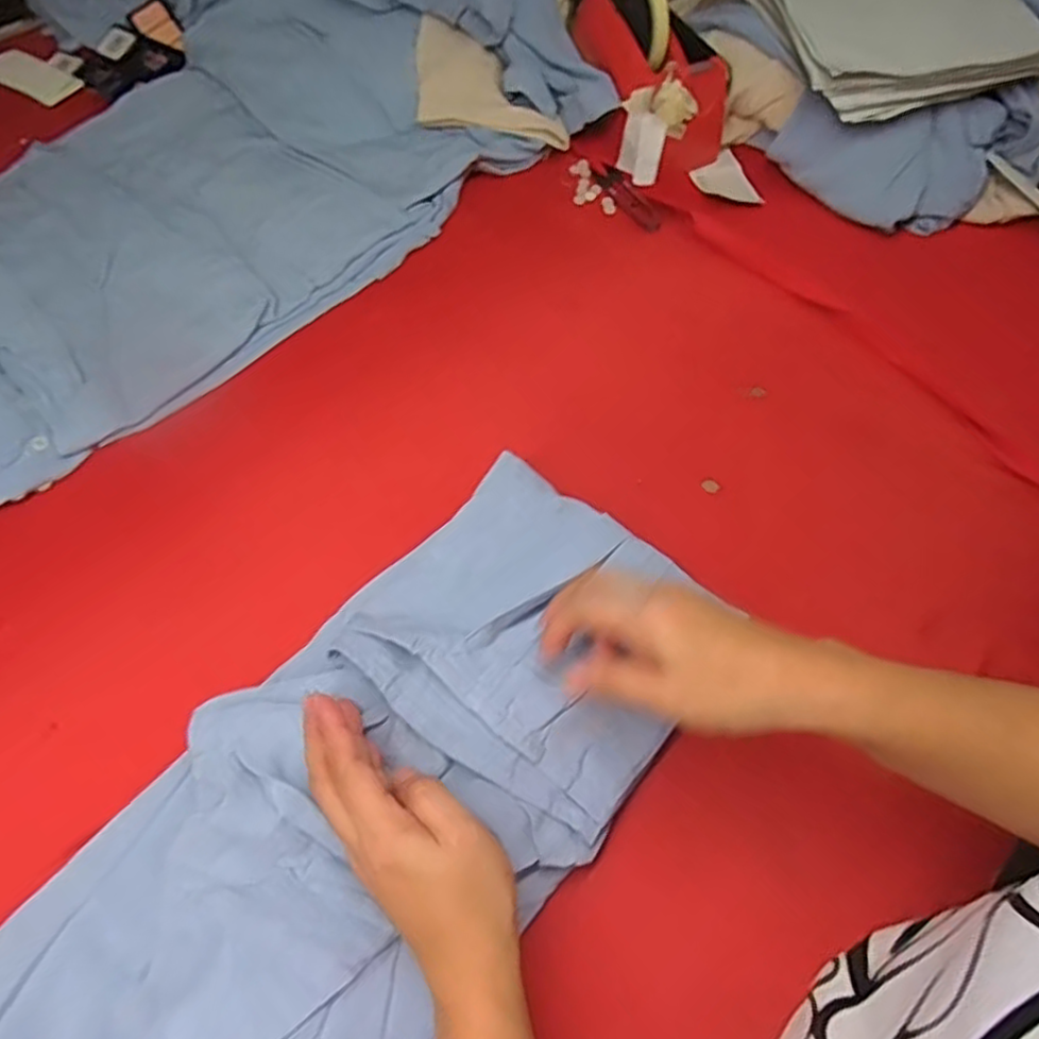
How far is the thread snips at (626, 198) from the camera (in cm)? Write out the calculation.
Endpoints: (595, 166), (656, 230)
Actual size ~ 8.4 cm
Size in pixels = sqrt((656 - 595)**2 + (230 - 166)**2) = 88 px
Focal length ~ 720 px
Distance = focal length * actual size / size in pixels = 720 * 8.4 / 88 = 68.7 cm
